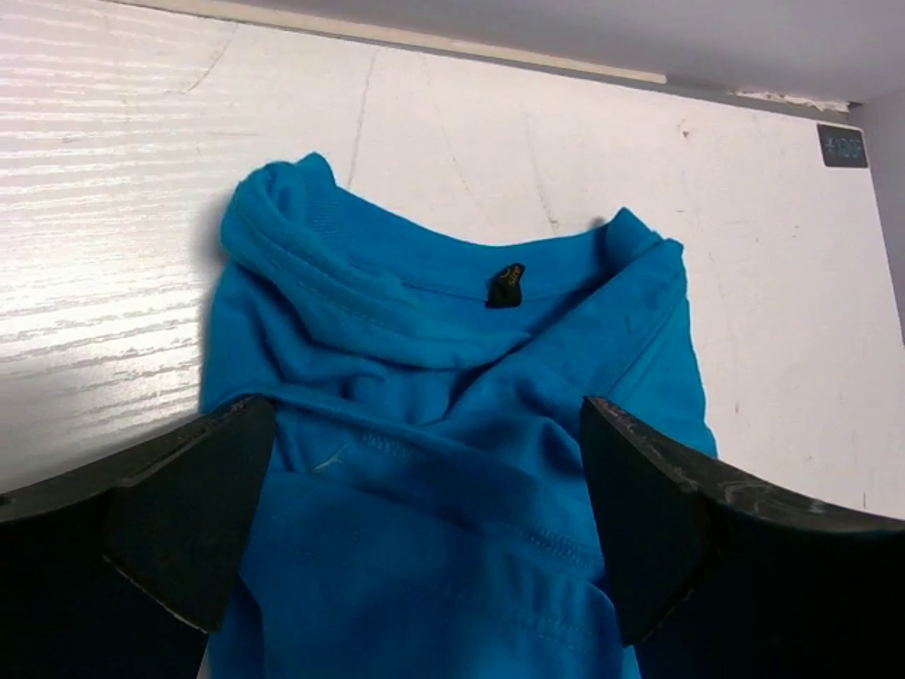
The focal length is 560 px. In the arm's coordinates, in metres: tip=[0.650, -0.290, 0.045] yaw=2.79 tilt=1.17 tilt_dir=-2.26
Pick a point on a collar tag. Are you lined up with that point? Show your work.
Collar tag: at (505, 285)
Going straight down, the gripper lands at: (400, 408)
Error right in the image ≈ 0.041 m
Error up in the image ≈ 0.043 m
Image right, in the arm's axes = (cos(yaw), sin(yaw)) = (cos(2.79), sin(2.79)) = (-0.939, 0.344)
Image up, in the arm's axes = (-sin(yaw), cos(yaw)) = (-0.344, -0.939)
Move = error right · image right + error up · image up = 0.041 · (-0.939, 0.344) + 0.043 · (-0.344, -0.939) = (-0.053, -0.026) m
New position = tip + move = (0.650, -0.290) + (-0.053, -0.026) = (0.597, -0.316) m
Distance to move = √((-0.053)² + (-0.026)²) = 0.059 m
Lined up (within 0.02 m)? 0.059 ≥ 0.02, so no
